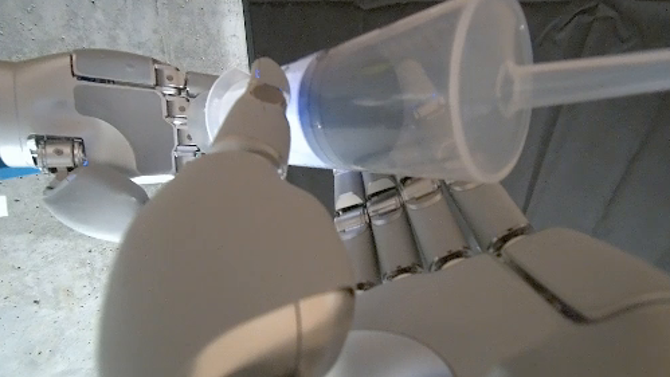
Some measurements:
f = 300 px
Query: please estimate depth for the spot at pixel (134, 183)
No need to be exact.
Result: approximately 0.23 metres
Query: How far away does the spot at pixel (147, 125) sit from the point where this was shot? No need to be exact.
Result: approximately 0.24 metres
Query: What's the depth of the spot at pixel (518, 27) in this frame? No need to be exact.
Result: approximately 0.08 metres
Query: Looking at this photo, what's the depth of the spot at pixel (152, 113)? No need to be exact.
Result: approximately 0.24 metres
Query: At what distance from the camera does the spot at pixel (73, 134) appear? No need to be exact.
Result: approximately 0.22 metres
